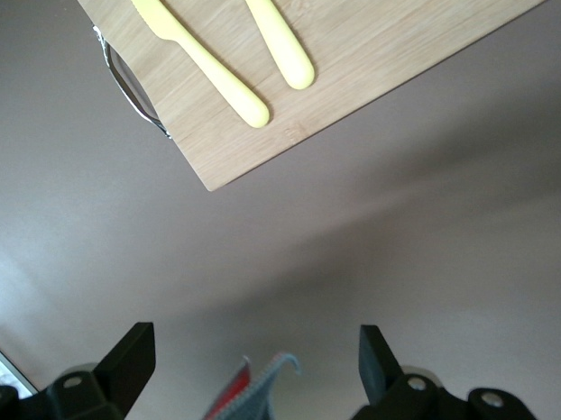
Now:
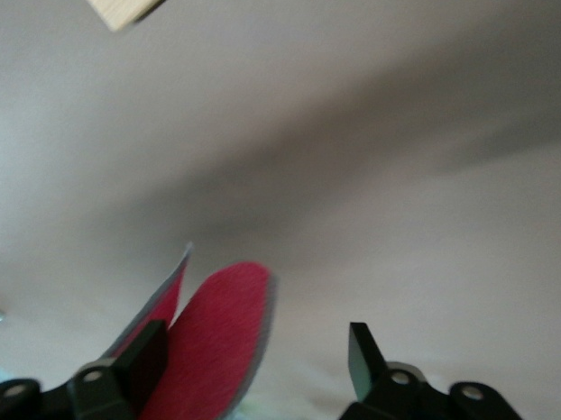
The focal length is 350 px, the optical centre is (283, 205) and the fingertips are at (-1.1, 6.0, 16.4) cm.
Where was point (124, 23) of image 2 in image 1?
[218, 187]
